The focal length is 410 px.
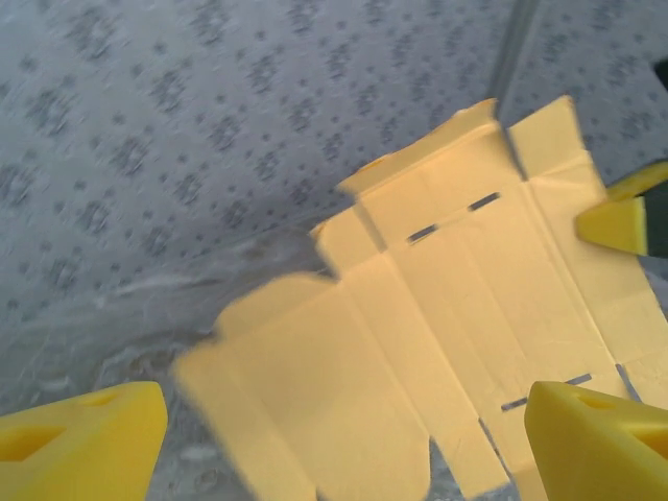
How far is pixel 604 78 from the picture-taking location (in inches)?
25.30

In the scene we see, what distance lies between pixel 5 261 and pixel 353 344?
41.7cm

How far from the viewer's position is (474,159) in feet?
0.82

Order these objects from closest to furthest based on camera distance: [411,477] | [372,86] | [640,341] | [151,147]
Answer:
[640,341], [411,477], [151,147], [372,86]

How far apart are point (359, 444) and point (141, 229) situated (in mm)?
393

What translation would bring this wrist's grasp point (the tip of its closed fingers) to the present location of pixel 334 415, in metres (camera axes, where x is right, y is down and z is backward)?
(-0.005, 0.085, -0.204)

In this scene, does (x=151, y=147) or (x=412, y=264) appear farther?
(x=151, y=147)

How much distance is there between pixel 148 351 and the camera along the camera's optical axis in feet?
1.54

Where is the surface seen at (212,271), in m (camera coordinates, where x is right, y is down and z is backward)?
(-0.176, 0.029, -0.568)

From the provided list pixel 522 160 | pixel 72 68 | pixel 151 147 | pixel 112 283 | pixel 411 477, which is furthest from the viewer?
pixel 112 283

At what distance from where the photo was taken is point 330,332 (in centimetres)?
28.7

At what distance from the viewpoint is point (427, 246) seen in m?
0.27

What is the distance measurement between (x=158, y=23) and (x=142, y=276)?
31.2 centimetres

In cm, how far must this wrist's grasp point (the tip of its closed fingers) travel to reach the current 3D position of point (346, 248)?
18.4

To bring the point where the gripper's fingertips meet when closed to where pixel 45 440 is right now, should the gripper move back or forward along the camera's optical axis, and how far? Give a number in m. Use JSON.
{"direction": "back", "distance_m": 0.022}

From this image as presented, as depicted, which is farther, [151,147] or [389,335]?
[151,147]

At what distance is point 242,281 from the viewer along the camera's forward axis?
1.835 feet

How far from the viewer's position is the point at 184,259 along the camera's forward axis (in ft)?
1.92

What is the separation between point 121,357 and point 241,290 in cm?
16.0

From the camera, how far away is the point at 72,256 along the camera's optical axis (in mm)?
493

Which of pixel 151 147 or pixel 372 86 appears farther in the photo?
pixel 372 86

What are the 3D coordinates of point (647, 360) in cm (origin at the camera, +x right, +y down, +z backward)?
(20.7, 7.3, -27.1)

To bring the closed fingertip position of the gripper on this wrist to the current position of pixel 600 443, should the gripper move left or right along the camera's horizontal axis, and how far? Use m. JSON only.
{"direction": "right", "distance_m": 0.042}

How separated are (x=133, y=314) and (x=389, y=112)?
1.603ft

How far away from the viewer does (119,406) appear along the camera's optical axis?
0.253 feet

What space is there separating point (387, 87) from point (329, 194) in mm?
195

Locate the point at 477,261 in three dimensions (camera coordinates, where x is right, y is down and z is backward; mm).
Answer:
(92, 7, -273)
